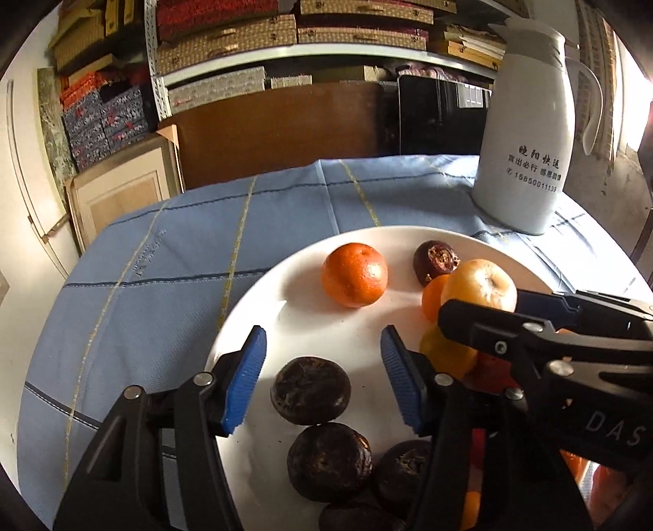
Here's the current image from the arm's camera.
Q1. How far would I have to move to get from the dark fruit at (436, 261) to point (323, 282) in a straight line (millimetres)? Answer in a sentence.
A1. The estimated distance from point (323, 282) to the dark fruit at (436, 261) is 89 mm.

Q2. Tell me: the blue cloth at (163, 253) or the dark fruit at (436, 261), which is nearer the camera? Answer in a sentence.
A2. Of the two, the blue cloth at (163, 253) and the dark fruit at (436, 261), the one nearest the camera is the dark fruit.

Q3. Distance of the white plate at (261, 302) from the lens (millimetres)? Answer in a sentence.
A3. The white plate at (261, 302) appears at a camera distance of 160 mm.

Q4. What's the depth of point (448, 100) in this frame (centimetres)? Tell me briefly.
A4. Point (448, 100) is at a depth of 75.5 cm.

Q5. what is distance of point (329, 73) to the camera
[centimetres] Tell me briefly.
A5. The camera sees point (329, 73) at a depth of 79.8 cm.

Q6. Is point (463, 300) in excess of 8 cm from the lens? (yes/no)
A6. yes

